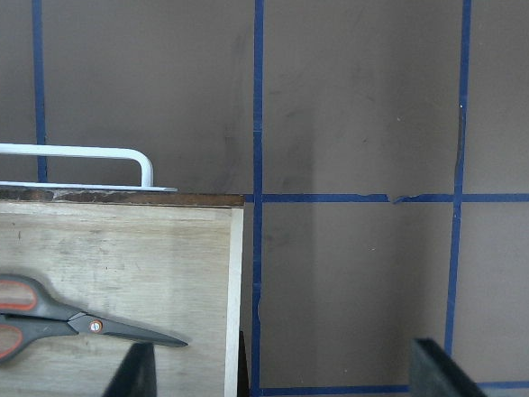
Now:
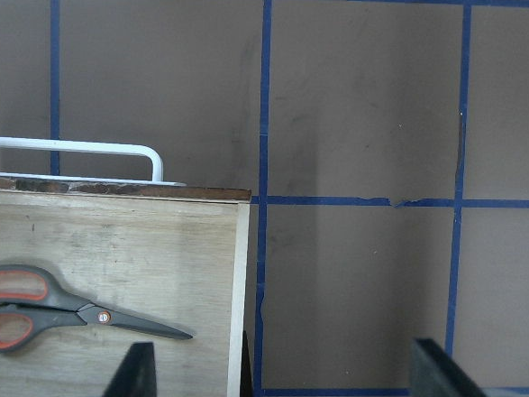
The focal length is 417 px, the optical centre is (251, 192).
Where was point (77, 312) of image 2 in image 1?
[67, 322]
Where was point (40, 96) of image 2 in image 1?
[24, 94]
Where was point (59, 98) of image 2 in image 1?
[44, 97]
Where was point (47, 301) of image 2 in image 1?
[36, 311]
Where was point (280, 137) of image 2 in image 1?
[275, 133]
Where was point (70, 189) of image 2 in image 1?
[55, 197]
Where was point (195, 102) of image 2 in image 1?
[185, 98]
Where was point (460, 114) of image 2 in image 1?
[460, 106]
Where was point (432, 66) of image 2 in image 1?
[431, 57]
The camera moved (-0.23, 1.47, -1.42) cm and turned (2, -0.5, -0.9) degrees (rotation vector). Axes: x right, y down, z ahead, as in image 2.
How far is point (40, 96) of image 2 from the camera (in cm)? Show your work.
Same point in image 1: (24, 94)
Lens distortion: small
Corrected for the turn = (24, 94) rotated by (-2, 0.5, 0.9) degrees = (32, 106)
Shift in y = 106 - 96 = 10 px
Pixels from centre = 106 - 192 = -86 px
Depth = (focal length × move down - pixels from centre × move ahead) / shift = (417 × 1.47 - (-86) × (-1.42)) / 10 = (612.99 - 122.12) / 10 = 490.87 / 10 = 49.1 cm
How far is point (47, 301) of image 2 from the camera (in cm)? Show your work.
Same point in image 1: (36, 311)
Lens distortion: small
Corrected for the turn = (36, 311) rotated by (-2, 0.5, 0.9) degrees = (36, 323)
Shift in y = 323 - 301 = 22 px
Pixels from centre = 323 - 192 = 131 px
Depth = (focal length × move down - pixels from centre × move ahead) / shift = (417 × 1.47 - 131 × (-1.42)) / 22 = (612.99 - (-186.02)) / 22 = 799.01 / 22 = 36.3 cm
